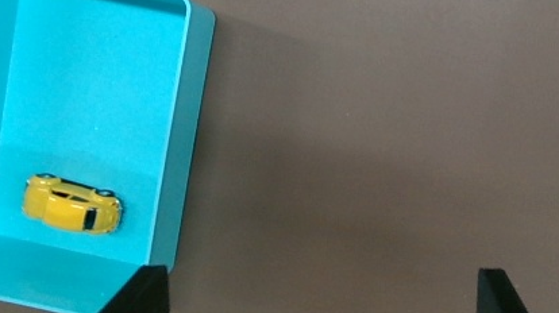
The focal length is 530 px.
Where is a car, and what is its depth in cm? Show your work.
Position in the image: (74, 207)
Endpoints: (25, 193), (119, 221)
Span in pixels = sqrt((119 - 25)**2 + (221 - 193)**2) = 98 px
Physical span ~ 10.4 cm
Distance = focal length * physical span / span in pixels = 530 * 10.4 / 98 = 56.2 cm
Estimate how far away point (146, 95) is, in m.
0.58
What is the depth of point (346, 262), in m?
0.58
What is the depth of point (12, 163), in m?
0.59
